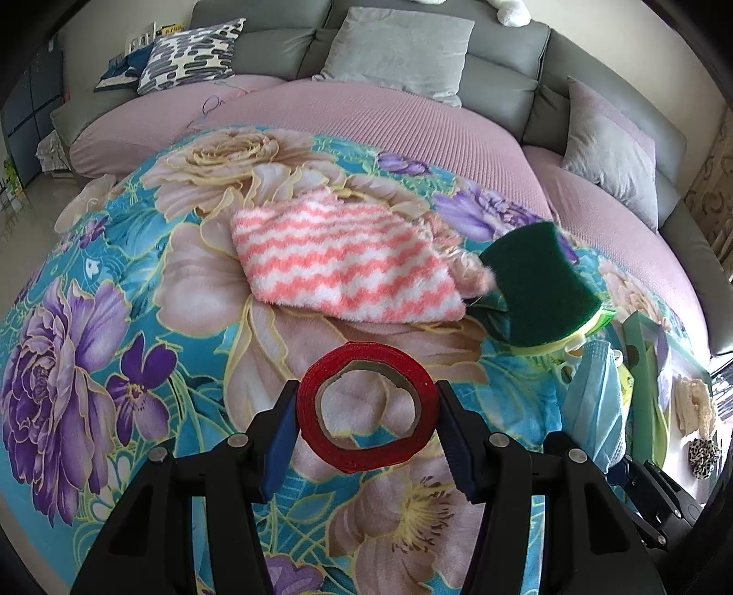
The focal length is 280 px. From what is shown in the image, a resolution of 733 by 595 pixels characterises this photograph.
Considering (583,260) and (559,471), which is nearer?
(559,471)

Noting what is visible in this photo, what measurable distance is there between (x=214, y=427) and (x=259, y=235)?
0.128 m

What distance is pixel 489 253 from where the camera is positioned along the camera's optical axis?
8.20 inches

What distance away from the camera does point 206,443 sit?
130 mm

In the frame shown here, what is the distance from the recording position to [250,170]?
258 millimetres

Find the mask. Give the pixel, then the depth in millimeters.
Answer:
[595, 412], 112 millimeters

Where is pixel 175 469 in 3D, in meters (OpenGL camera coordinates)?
(-0.057, -0.046, -0.061)

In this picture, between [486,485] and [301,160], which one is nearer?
[486,485]

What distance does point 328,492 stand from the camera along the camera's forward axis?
130mm

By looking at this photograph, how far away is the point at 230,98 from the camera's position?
0.486 m

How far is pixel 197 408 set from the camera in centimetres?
13.9

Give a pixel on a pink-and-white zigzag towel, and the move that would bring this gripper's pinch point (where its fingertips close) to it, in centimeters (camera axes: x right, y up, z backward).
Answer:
(339, 261), offset (-1.7, 7.0, -5.2)

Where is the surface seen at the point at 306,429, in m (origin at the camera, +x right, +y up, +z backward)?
(-0.023, -0.045, -0.102)

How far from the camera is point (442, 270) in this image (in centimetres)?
17.5

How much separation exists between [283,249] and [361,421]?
0.119m

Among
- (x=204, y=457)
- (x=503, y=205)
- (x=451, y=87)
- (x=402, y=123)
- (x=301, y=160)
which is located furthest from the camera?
(x=451, y=87)

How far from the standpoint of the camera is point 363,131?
0.371m

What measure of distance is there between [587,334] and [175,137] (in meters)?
0.783

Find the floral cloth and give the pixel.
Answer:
(114, 284)

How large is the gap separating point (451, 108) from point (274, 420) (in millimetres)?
754

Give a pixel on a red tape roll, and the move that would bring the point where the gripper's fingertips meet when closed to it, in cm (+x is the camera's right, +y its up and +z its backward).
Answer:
[366,408], offset (0.1, -2.0, -2.9)
